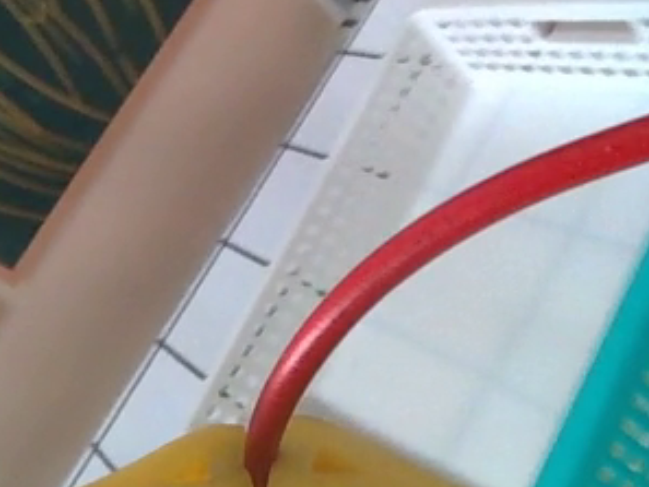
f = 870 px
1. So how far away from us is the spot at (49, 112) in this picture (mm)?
706
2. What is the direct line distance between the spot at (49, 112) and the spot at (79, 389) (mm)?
256
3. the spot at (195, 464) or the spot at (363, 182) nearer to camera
spot at (195, 464)
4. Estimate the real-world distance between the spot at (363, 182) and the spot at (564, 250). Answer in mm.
142
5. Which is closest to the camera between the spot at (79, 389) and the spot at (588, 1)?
spot at (588, 1)
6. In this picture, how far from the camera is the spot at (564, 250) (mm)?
524
